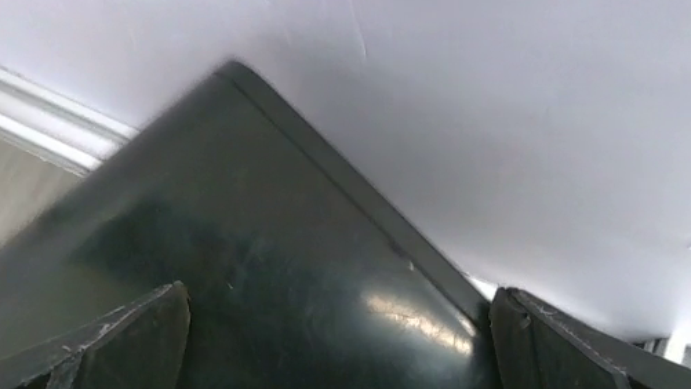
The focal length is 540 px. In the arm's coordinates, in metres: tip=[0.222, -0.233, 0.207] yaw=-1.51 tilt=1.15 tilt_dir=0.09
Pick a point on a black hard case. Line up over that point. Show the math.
Black hard case: pixel (320, 377)
Spot straight below the gripper: (341, 304)
Gap right in the picture ≈ -0.005 m
Gap up in the picture ≈ -0.020 m
Picture right, in the arm's axes = (cos(yaw), sin(yaw)) = (cos(-1.51), sin(-1.51)) = (0.061, -0.998)
Picture up, in the arm's axes = (-sin(yaw), cos(yaw)) = (0.998, 0.061)
Move = gap right * picture right + gap up * picture up = -0.005 * (0.061, -0.998) + (-0.020) * (0.998, 0.061) = (-0.020, 0.004) m
New position = tip + move = (0.222, -0.233) + (-0.020, 0.004) = (0.202, -0.229) m
Distance to move = sqrt((-0.020)^2 + 0.004^2) = 0.02040 m
Already lined up (within 0.02 m)? 0.02040 >= 0.02, so no
